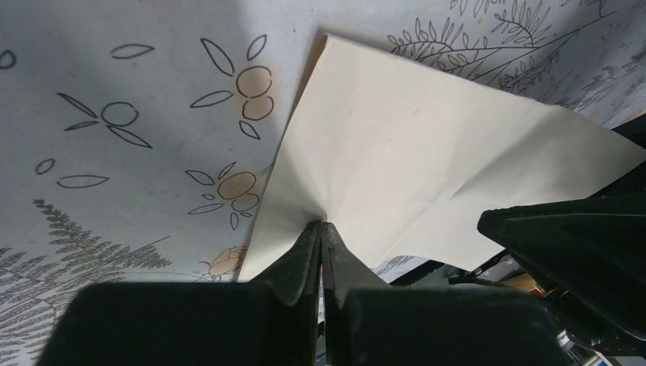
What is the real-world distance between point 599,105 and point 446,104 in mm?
184

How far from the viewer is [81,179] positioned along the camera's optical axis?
7.8 centimetres

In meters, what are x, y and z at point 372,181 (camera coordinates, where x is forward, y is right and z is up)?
(0.144, 0.021, 0.002)

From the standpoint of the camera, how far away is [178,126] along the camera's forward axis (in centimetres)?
8.1

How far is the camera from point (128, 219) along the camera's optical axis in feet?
0.309

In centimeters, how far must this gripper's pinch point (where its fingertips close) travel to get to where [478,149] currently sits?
8.8

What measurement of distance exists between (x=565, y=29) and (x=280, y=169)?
0.135m

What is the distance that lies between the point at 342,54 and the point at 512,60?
87 mm

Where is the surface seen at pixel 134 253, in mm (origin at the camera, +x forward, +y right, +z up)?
(105, -61, -22)

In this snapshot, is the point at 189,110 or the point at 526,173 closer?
the point at 189,110

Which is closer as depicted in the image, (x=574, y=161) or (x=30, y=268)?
(x=30, y=268)

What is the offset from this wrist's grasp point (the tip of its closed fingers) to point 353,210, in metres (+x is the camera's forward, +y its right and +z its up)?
(0.005, 0.016, 0.007)

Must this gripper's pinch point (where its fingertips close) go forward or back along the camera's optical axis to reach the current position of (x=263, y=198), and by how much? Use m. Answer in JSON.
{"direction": "back", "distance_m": 0.032}

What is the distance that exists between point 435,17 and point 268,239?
10.1 cm

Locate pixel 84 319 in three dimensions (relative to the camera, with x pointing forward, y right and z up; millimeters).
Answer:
(31, -23, -13)

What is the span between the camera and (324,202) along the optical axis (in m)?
0.139

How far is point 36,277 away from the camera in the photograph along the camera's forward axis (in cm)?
9.2

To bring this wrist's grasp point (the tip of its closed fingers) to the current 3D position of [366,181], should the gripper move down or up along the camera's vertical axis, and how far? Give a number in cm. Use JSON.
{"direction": "up", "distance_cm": 2.1}

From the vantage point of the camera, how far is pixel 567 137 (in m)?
0.181

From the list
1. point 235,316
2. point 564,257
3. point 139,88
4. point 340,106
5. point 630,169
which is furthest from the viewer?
point 630,169

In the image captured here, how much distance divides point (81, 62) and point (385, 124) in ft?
0.298

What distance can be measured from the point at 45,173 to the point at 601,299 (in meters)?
0.206

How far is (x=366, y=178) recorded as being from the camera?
0.458 feet

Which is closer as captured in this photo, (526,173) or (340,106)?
(340,106)

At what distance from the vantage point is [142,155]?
0.082 metres

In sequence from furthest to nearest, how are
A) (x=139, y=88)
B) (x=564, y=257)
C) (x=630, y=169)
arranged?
(x=630, y=169)
(x=564, y=257)
(x=139, y=88)

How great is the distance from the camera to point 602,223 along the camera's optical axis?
0.441 feet
